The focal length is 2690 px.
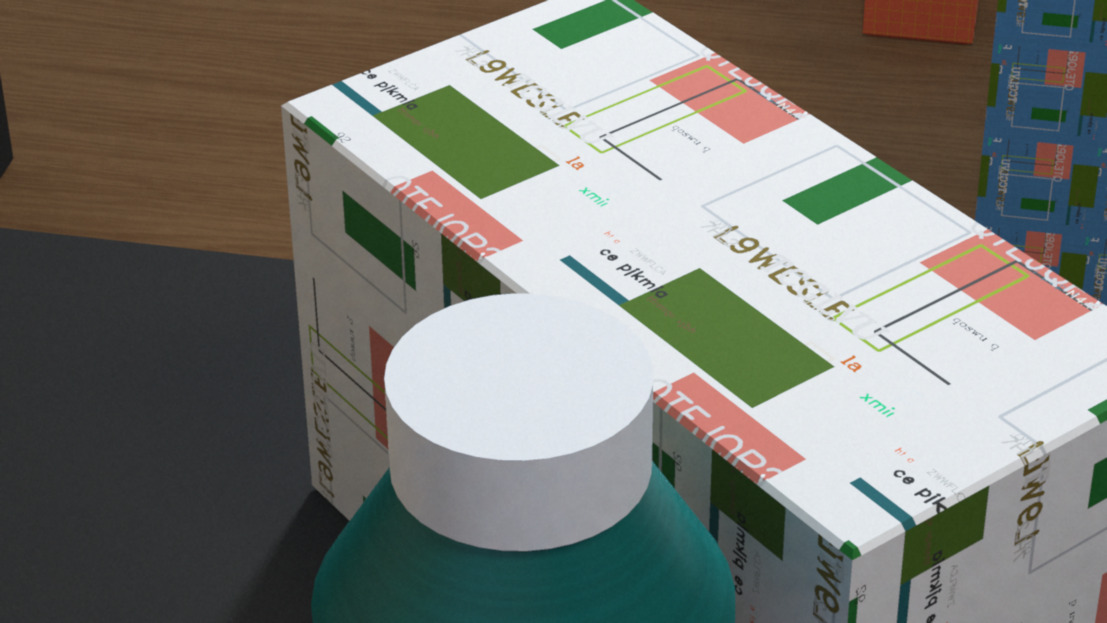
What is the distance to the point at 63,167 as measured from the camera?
71.91 inches

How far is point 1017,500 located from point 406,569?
0.09m

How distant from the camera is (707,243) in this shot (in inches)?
14.78

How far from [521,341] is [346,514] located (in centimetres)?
14.7

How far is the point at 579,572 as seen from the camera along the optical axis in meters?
0.30

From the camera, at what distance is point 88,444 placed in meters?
0.46

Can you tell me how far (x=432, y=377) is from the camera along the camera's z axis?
0.30m

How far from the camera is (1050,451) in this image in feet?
1.12

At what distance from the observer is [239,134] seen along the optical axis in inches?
73.11

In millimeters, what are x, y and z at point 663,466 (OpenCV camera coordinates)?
(14, 20, 353)

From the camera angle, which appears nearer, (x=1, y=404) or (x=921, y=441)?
(x=921, y=441)

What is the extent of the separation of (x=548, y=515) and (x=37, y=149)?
1597 millimetres

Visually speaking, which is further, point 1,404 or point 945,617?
point 1,404

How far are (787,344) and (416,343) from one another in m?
0.07

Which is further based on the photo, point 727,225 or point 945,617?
point 727,225

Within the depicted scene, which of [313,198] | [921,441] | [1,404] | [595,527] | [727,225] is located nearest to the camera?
[595,527]

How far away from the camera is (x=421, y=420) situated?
0.29 m

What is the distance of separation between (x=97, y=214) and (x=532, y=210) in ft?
4.70

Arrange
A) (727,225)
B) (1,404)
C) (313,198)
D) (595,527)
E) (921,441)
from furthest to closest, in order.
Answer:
(1,404) > (313,198) > (727,225) > (921,441) > (595,527)

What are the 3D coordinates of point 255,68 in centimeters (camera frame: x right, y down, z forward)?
(-21.3, -17.4, 192.6)

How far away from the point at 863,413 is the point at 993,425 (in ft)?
0.05

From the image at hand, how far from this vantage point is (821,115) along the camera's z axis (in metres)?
1.87

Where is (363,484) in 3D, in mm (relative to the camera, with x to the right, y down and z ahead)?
(-31, 28, 434)
